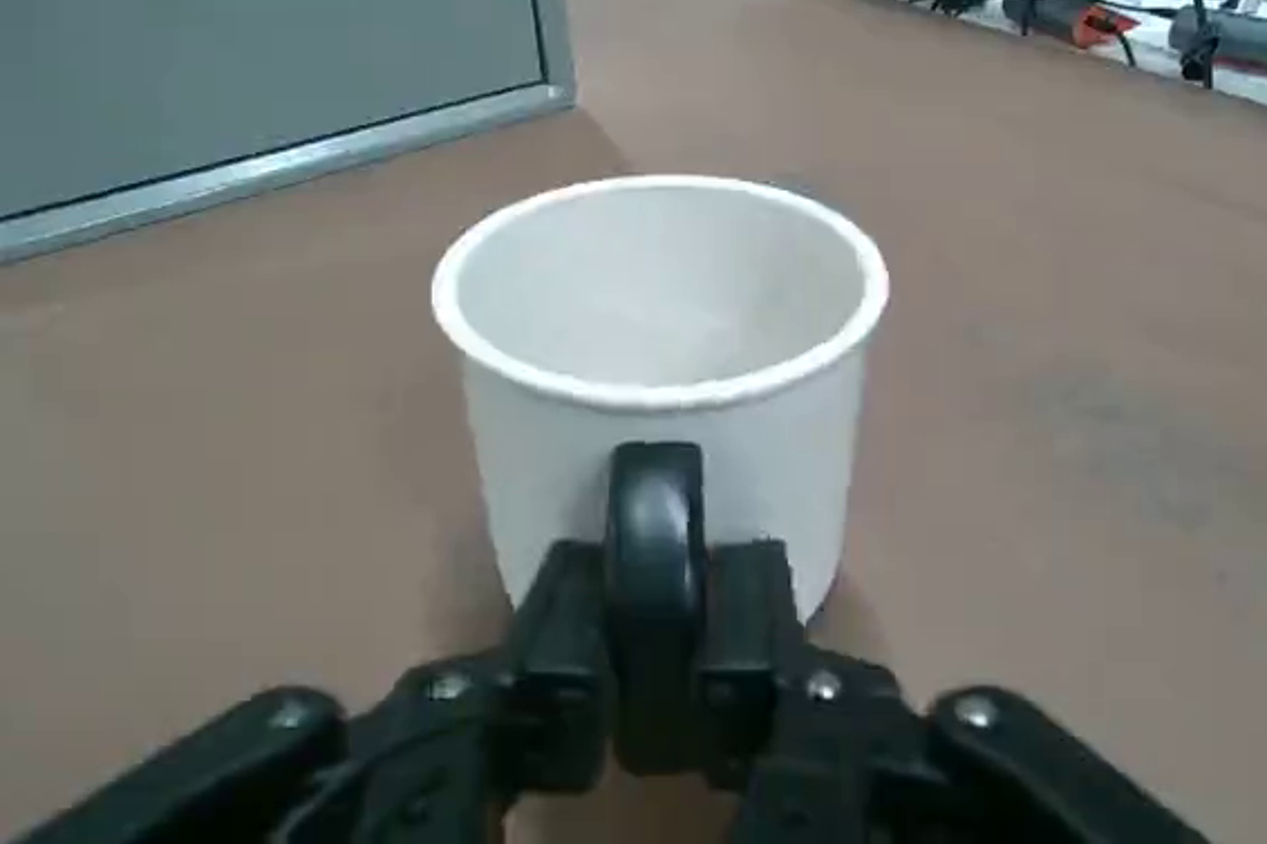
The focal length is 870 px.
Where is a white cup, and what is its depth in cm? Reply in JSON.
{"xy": [639, 307], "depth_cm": 23.3}
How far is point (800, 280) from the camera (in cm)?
21.1
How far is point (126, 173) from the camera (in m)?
0.42
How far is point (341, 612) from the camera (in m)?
0.22
